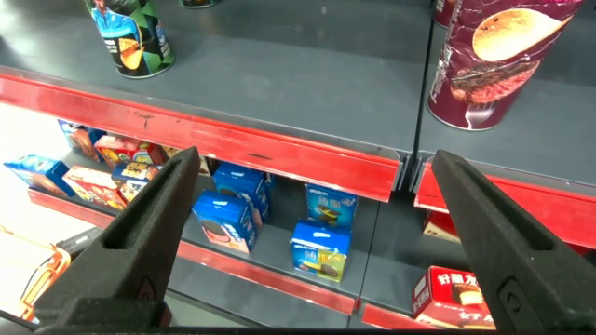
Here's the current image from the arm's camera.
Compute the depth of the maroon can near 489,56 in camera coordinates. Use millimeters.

223 mm.

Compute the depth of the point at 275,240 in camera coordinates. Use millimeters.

642 mm.

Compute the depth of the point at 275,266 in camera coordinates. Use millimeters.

609 mm.

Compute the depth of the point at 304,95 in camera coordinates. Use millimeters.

331 mm.

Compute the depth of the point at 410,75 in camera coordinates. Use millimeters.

343 mm.

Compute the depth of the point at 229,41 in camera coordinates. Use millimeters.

397 mm.

